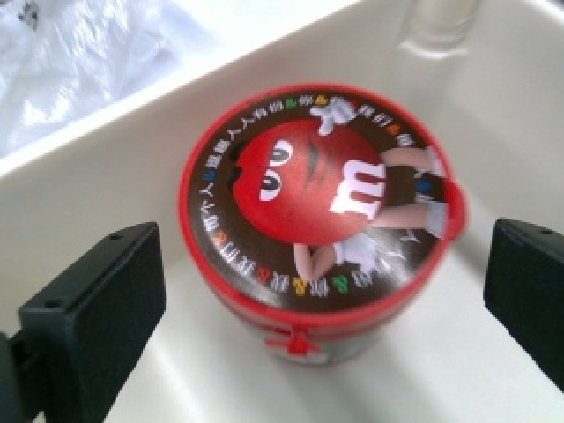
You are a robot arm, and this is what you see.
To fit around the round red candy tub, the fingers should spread 6.4cm.
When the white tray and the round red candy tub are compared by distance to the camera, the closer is the round red candy tub.
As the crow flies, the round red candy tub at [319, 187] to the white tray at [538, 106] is 8.6cm.
